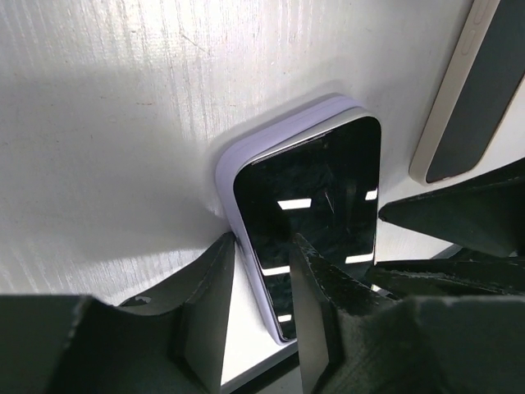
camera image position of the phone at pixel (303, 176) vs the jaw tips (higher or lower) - higher
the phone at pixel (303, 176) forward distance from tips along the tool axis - 1.1 centimetres
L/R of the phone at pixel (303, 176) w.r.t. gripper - right
